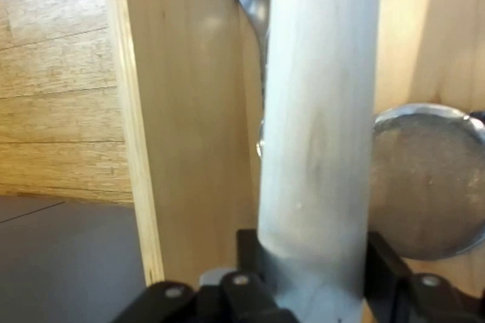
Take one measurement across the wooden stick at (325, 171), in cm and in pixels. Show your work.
Actual size: about 3.6 cm
Edge pixels: (262, 168), (368, 174)
Size in pixels = sqrt((368 - 262)^2 + (174 - 168)^2) = 106 px
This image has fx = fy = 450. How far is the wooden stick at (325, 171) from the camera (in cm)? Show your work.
Depth = focal length * actual size / size in pixels = 450 * 3.6 / 106 = 15.3 cm
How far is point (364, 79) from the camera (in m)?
0.143
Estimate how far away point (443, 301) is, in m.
0.115
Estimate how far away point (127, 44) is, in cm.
17.9
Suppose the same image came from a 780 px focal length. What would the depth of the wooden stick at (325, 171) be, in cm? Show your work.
Depth = focal length * actual size / size in pixels = 780 * 3.6 / 106 = 26.5 cm
